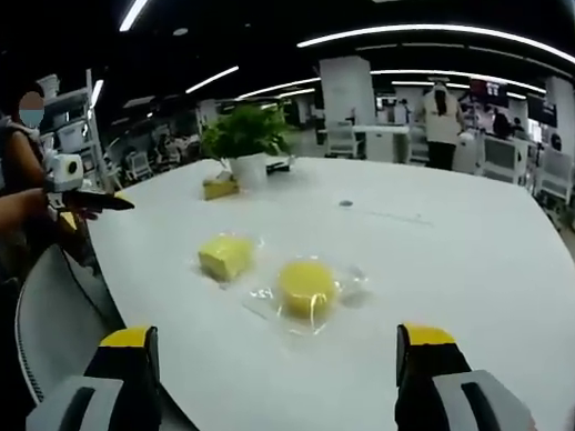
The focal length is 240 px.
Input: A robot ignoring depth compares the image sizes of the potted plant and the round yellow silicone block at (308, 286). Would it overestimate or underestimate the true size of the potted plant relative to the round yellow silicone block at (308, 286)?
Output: underestimate
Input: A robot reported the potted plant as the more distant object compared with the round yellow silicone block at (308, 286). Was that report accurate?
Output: yes
